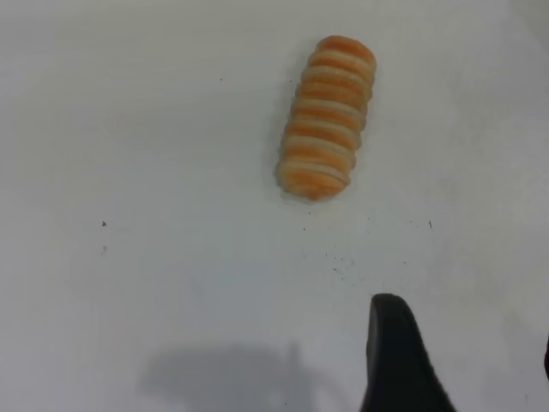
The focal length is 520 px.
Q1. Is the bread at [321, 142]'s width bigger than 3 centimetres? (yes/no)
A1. Yes

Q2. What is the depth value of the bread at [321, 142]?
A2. 42.3 centimetres

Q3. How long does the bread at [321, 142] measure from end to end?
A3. 14.3 centimetres

